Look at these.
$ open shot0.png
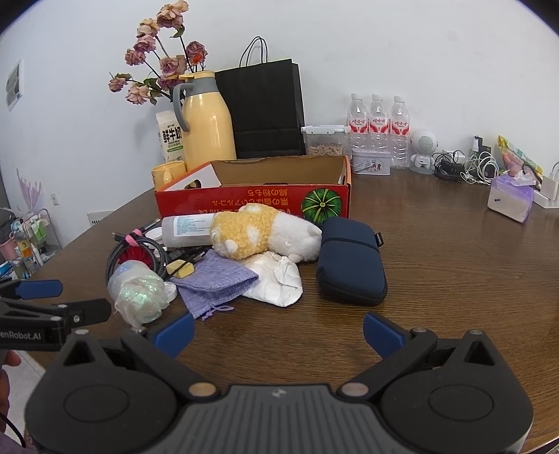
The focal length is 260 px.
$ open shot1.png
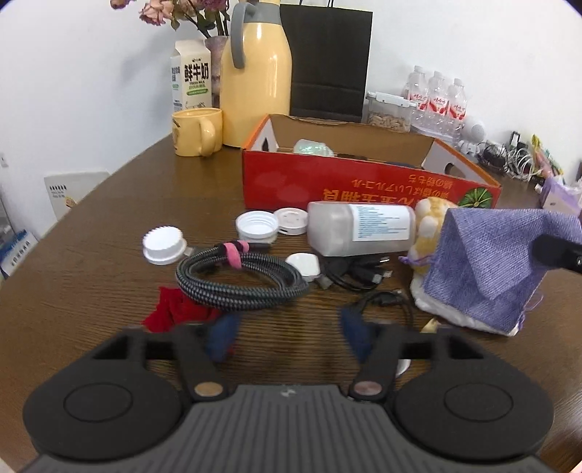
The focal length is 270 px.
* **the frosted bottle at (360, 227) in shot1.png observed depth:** 204 mm
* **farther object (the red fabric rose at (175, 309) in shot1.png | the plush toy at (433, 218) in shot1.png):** the plush toy
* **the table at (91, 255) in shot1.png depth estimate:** 227 mm
